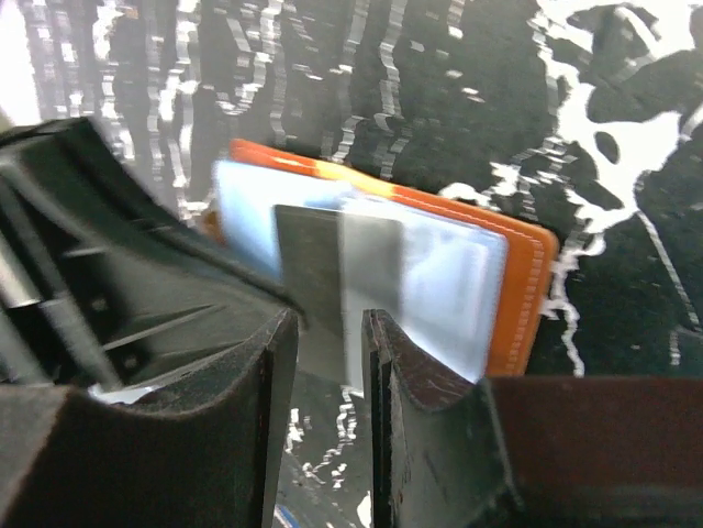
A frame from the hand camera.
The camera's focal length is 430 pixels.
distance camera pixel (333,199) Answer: It's about 6.6 inches away.
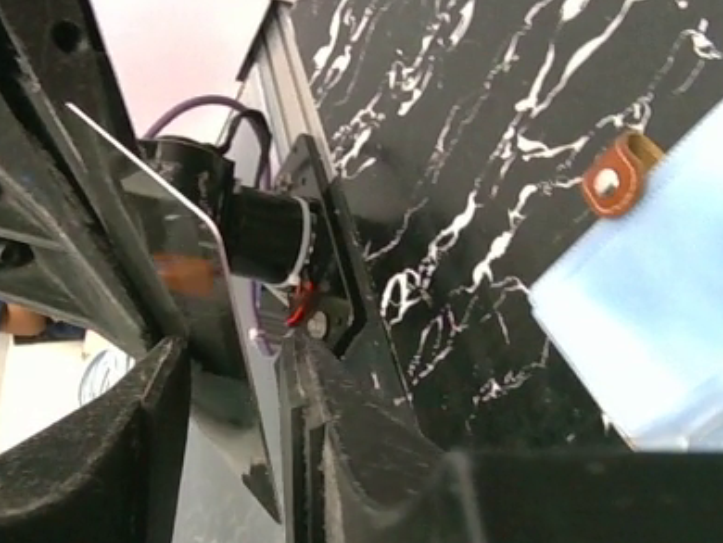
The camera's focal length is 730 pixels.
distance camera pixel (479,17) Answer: It's about 15.3 inches away.
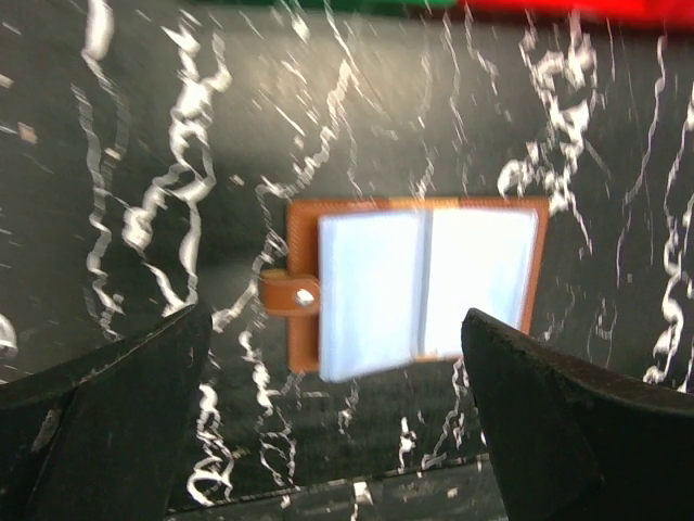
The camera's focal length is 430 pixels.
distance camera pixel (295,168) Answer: It's about 9.0 inches away.
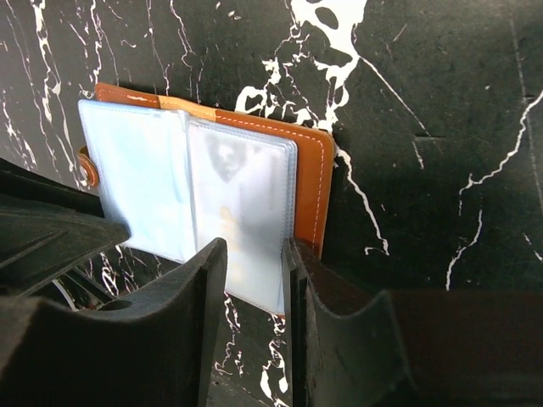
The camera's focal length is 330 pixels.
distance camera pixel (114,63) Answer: It's about 7.5 inches away.
